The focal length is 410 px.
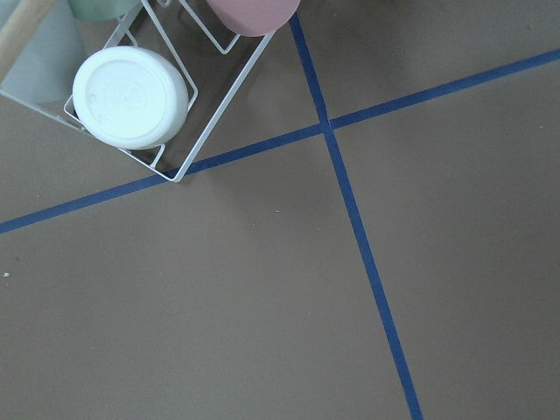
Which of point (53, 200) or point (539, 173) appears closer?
point (539, 173)

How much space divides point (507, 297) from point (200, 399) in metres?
0.299

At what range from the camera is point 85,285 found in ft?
1.293

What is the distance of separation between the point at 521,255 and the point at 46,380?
1.519 ft

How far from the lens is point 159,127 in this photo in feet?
0.786

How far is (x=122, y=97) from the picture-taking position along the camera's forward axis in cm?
23.1

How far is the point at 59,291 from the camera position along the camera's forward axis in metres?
0.395

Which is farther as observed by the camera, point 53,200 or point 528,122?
point 53,200

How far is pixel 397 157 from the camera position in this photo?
37.8cm

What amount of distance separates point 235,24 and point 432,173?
21.6 centimetres

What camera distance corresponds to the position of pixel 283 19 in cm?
32.6

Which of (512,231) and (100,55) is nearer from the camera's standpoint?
(100,55)

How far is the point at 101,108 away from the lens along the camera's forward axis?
23.0 cm

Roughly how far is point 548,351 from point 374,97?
0.279m

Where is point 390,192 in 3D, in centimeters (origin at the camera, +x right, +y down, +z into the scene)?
(10.2, -1.9, 37.8)

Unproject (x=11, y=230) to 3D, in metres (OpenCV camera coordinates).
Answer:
(-0.265, 0.018, 0.401)

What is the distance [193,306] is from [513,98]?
1.162 ft

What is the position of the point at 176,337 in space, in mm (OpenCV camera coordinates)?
(-99, 119, 387)

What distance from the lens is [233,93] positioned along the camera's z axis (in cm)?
38.7

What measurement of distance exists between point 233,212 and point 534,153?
11.10 inches

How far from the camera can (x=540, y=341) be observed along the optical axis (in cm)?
36.5

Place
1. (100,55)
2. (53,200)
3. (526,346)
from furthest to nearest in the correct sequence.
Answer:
(53,200) → (526,346) → (100,55)

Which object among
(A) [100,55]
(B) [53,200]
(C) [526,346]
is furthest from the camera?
(B) [53,200]
